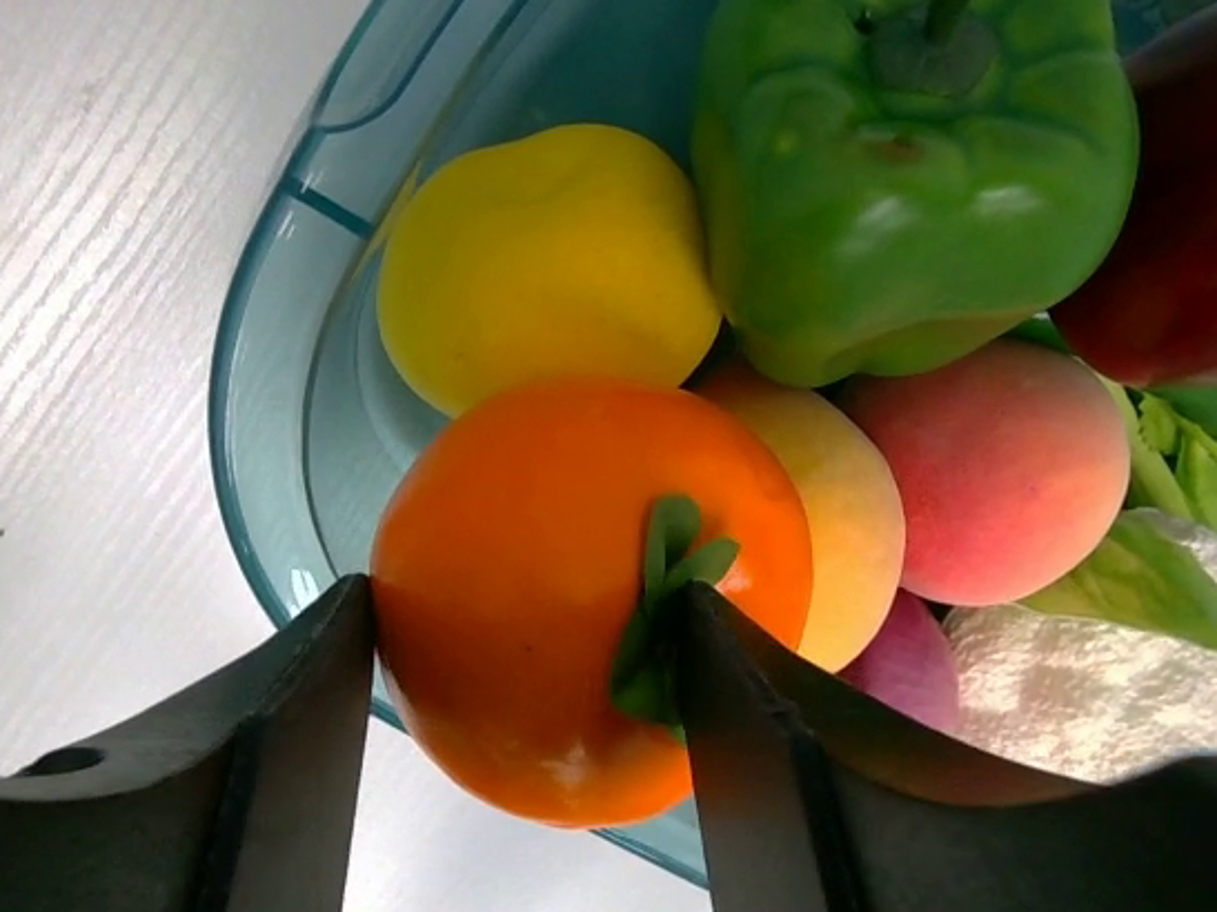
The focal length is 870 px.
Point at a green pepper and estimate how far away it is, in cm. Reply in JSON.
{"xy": [919, 125], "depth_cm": 13.2}
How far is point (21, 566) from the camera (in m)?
0.23
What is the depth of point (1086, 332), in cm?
18.4
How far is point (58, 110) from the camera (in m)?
0.19
